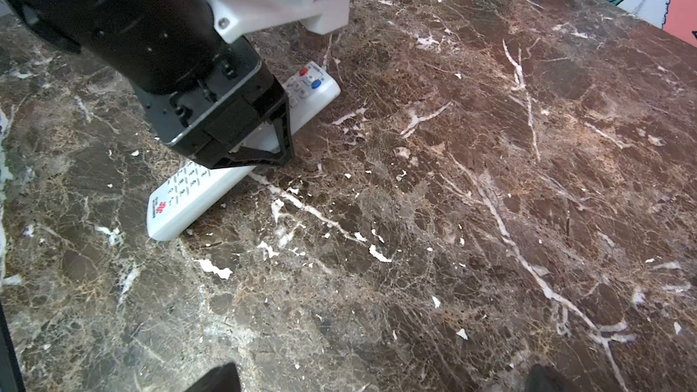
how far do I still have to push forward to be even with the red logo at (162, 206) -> about 16.5 centimetres
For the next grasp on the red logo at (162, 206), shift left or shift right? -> left
